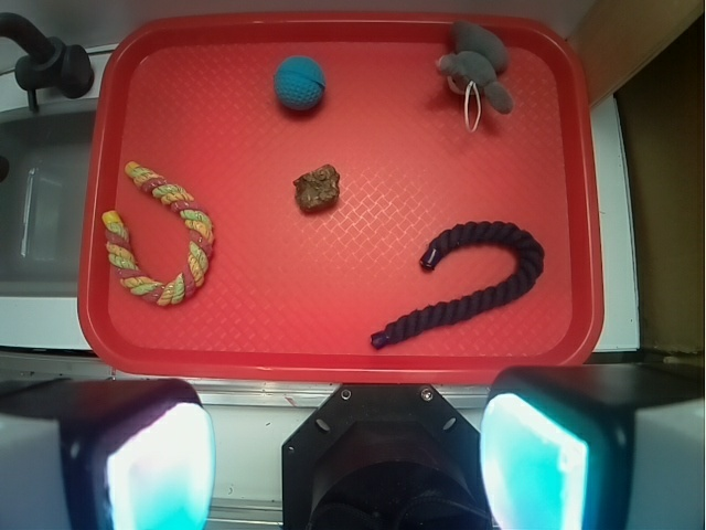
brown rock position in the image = x=317, y=187
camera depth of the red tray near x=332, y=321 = 29.5 cm
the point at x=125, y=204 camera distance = 30.4 cm
